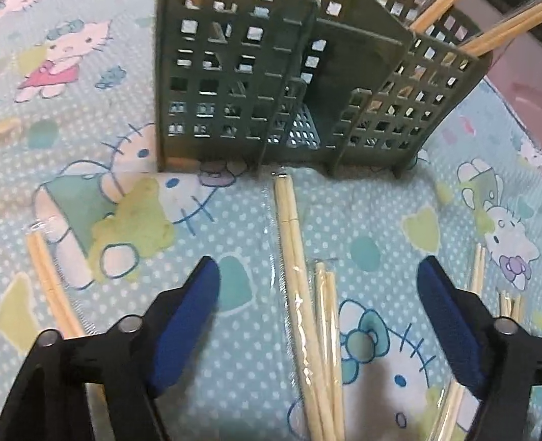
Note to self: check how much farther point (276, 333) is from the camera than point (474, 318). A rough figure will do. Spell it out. Sixty-nine millimetres
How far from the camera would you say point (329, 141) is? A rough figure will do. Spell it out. One hundred eighty-three millimetres
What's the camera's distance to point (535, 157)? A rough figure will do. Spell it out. Three hundred fourteen millimetres
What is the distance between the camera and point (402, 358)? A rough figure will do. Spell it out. One hundred forty-eight millimetres
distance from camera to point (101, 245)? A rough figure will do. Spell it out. One hundred thirty-eight millimetres
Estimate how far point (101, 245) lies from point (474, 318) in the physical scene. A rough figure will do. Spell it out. One hundred fifty-four millimetres
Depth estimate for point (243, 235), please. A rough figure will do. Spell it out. One hundred sixty-one millimetres
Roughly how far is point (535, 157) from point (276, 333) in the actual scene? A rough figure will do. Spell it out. Four hundred twenty-two millimetres
